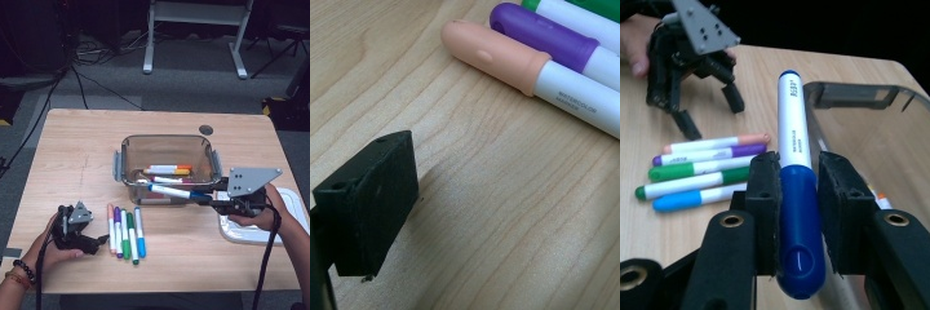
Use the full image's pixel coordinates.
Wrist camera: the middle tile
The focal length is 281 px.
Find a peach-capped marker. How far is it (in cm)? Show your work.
Location: (492, 54)
Opposite edges: (600, 126), (617, 91)
Size in the image = √((617 − 600)² + (126 − 91)²) = 39 px
Physical size ≈ 1.4 cm
Depth = focal length × physical size / size in the image = 281 × 1.4 / 39 = 10.1 cm
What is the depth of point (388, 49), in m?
0.127
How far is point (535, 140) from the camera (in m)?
0.109
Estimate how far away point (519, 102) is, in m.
0.116
